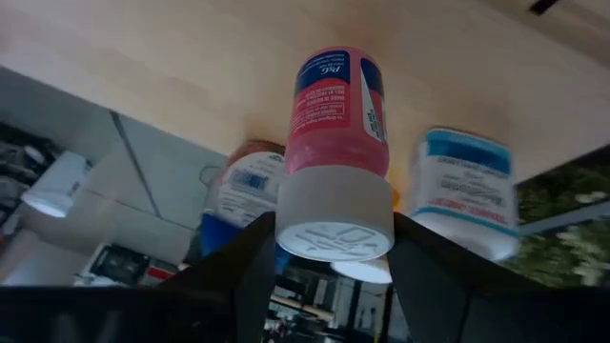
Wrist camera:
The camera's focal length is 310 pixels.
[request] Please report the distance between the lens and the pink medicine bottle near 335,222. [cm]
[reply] Roughly 8.3 centimeters.
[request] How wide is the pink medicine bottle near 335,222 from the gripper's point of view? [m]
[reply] Around 0.035 meters across.
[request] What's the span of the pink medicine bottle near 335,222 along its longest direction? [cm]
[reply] I'd guess 7.8 centimeters.
